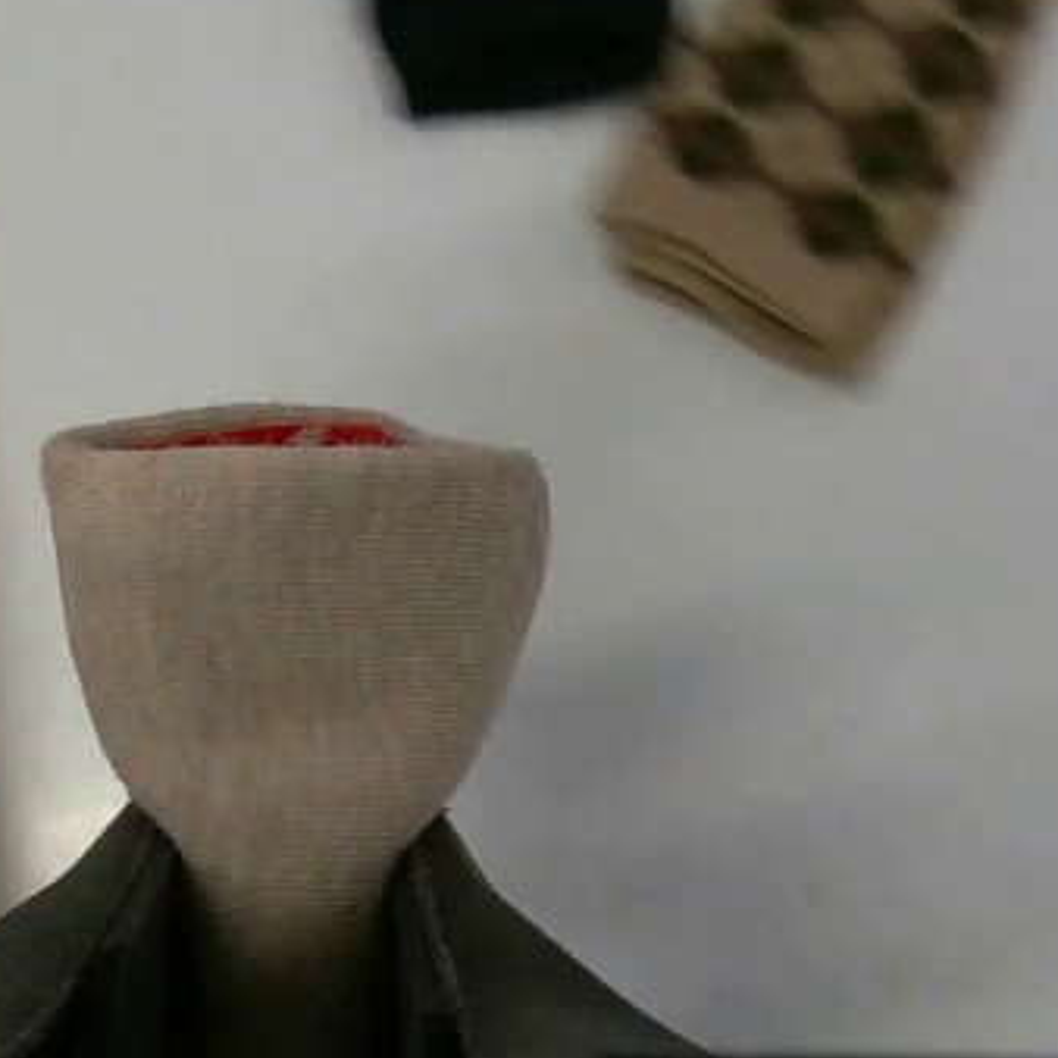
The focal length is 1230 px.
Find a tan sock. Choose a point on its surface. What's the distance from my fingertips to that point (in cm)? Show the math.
Where the fingertips would meet: at (303, 811), depth: about 14.9 cm
Tan sock: at (799, 164), depth: about 30.2 cm
Ahead = object depth - fingertip depth = 30.2 - 14.9 = 15.3 cm
Right of the fingertips: about 11.7 cm
Down from the fingertips: about -14.2 cm
Total distance = sqrt(ahead^2 + right^2 + down^2) = sqrt(15.3^2 + 11.7^2 + (-14.2)^2) = 23.9 cm
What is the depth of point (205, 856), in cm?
11.9
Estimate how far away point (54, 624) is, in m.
0.30
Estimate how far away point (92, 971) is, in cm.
8.7
